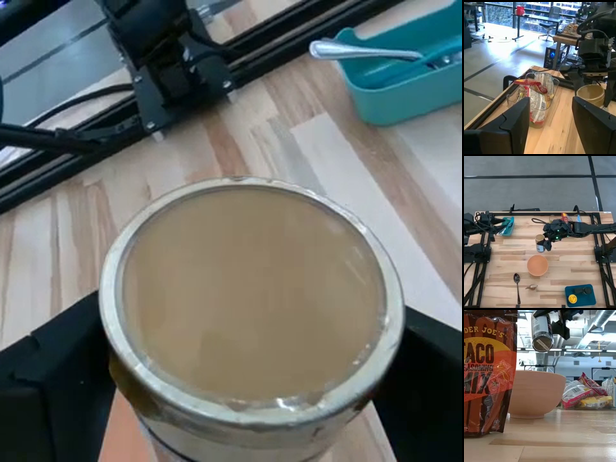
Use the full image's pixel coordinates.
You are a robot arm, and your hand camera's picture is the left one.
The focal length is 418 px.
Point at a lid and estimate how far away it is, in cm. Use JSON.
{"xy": [253, 295], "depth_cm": 8.4}
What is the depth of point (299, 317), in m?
0.080
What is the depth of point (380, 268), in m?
0.084
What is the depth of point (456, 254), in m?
0.329
